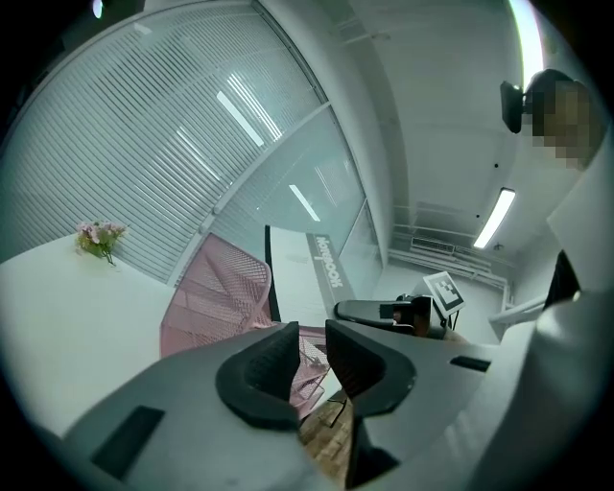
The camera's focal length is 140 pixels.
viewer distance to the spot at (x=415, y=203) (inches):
89.5
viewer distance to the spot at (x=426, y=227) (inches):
99.3
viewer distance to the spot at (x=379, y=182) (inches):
71.5
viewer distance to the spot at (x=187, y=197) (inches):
18.1
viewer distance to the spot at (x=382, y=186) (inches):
75.9
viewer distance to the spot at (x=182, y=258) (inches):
18.9
